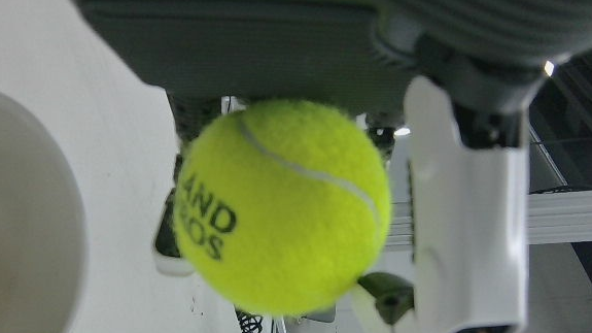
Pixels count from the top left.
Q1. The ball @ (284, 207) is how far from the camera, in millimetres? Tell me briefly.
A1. Looking through the camera, the ball @ (284, 207) is about 101 millimetres away.

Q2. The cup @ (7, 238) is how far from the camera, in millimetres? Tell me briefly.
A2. Looking through the camera, the cup @ (7, 238) is about 199 millimetres away.

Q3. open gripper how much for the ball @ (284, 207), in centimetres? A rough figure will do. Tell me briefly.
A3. The breadth of the ball @ (284, 207) is about 5 centimetres.

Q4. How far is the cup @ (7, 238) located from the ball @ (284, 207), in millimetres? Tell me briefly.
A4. The distance of the cup @ (7, 238) from the ball @ (284, 207) is about 150 millimetres.

